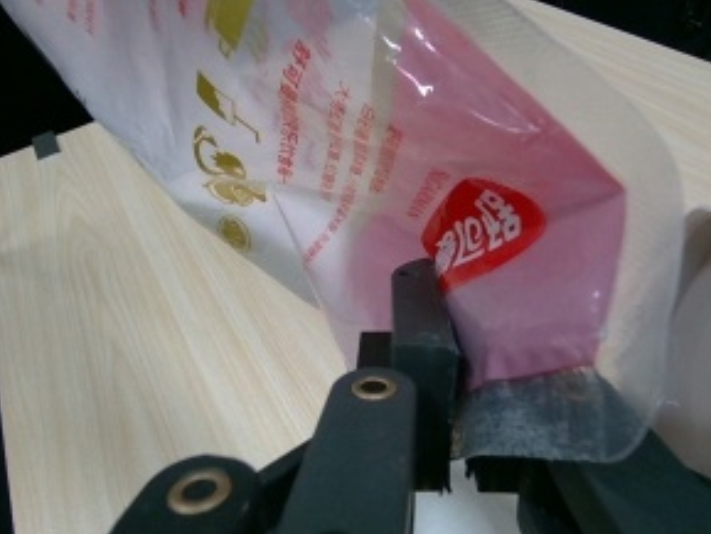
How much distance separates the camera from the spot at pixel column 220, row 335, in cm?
33.0 centimeters.
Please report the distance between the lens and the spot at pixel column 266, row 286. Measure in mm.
351 millimeters.
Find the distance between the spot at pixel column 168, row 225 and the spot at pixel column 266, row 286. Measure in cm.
11.4 centimeters.
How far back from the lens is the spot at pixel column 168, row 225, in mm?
414 millimeters.
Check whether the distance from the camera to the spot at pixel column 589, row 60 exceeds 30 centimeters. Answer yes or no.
Yes.
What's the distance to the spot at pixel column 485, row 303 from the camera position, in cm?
8.1 centimeters.
